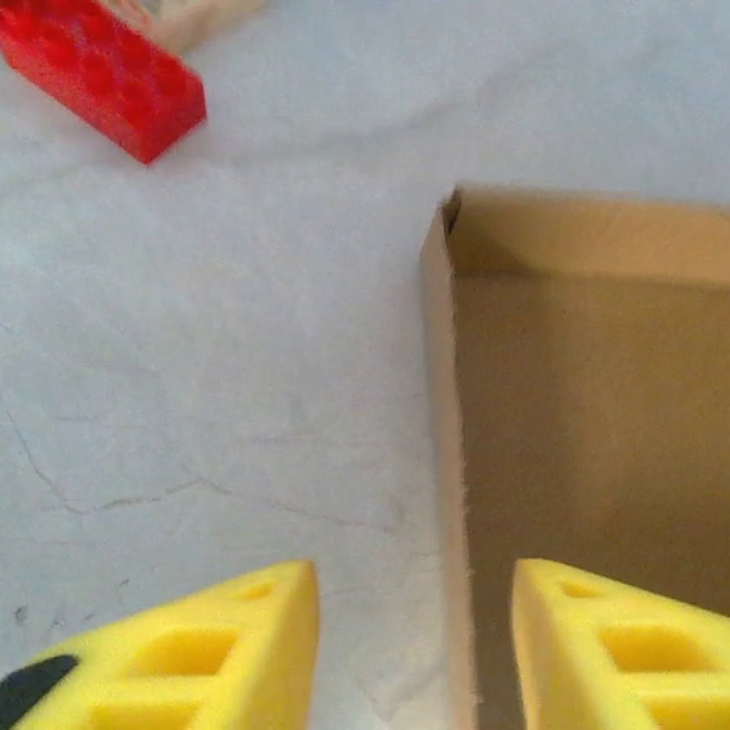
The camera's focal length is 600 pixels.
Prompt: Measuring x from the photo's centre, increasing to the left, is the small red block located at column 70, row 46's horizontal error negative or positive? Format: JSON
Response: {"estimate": "positive"}

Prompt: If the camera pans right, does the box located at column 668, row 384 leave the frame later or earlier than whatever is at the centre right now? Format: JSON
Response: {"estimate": "later"}

